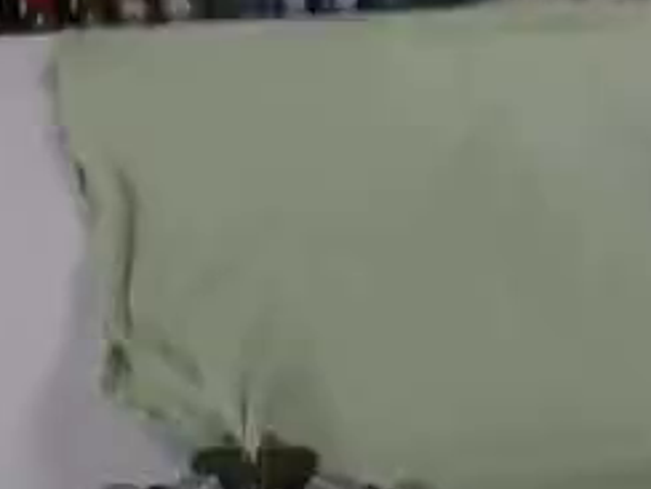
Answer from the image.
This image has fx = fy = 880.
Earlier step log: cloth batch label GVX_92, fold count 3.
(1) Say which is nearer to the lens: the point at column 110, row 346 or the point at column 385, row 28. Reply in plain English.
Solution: In the comparison between the point at column 110, row 346 and the point at column 385, row 28, the closer to the camera is the point at column 110, row 346.
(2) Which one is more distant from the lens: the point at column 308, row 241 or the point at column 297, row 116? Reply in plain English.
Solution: Comparing the point at column 308, row 241 with the point at column 297, row 116, the object at greater depth is the point at column 297, row 116.
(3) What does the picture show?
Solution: A large piece of pale green fabric lies on a light surface, with dark gripper tips at the bottom edge and blurry dark and coloured items along the top.
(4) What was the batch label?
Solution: The cloth batch label was GVX_92.
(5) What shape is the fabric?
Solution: Roughly rectangular with an uneven left edge
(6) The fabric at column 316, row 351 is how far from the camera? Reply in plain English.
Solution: Along the camera's viewing axis, the fabric at column 316, row 351 is 0.331 m out.
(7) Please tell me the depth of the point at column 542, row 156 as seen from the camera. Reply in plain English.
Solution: The image puts the point at column 542, row 156 at a depth of 0.481 m.
